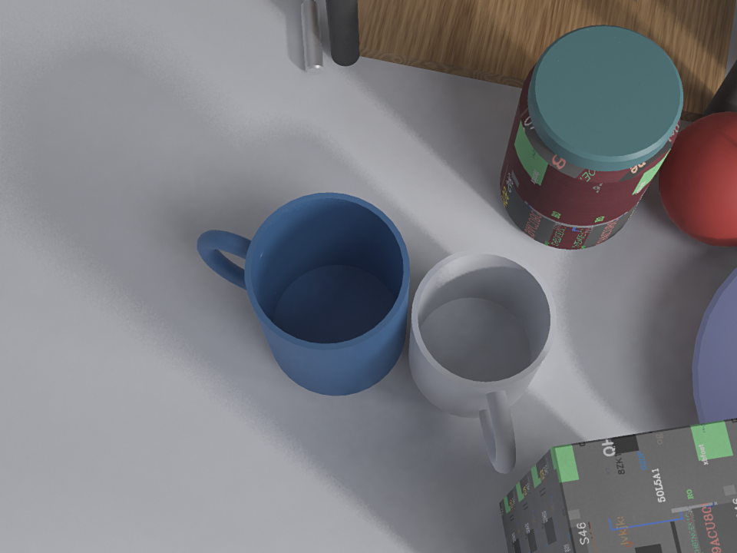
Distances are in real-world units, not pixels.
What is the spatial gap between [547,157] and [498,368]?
133mm

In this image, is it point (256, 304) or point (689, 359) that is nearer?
point (256, 304)

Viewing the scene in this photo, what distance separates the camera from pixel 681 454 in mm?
396

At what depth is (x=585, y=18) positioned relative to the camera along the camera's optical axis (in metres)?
0.662

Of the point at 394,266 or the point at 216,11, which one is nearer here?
the point at 394,266

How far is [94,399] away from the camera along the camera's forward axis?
0.609 meters

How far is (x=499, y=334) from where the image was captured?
0.612m

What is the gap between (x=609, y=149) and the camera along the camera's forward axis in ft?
1.683

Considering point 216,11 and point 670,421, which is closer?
point 670,421

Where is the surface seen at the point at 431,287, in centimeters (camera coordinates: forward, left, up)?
(56.1, -3.2, -0.6)

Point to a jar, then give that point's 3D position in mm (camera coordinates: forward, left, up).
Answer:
[589, 135], at (515, -104, 66)

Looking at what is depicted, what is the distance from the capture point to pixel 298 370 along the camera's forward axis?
0.566 meters

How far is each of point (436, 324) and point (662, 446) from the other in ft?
0.758

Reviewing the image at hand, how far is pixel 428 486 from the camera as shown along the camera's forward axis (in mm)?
591

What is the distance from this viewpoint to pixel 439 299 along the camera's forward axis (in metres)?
0.602

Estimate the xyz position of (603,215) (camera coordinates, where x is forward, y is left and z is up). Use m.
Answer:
(0.574, -0.123, 0.032)

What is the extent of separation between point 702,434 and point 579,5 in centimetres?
34.7

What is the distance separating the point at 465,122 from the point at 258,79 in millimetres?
129
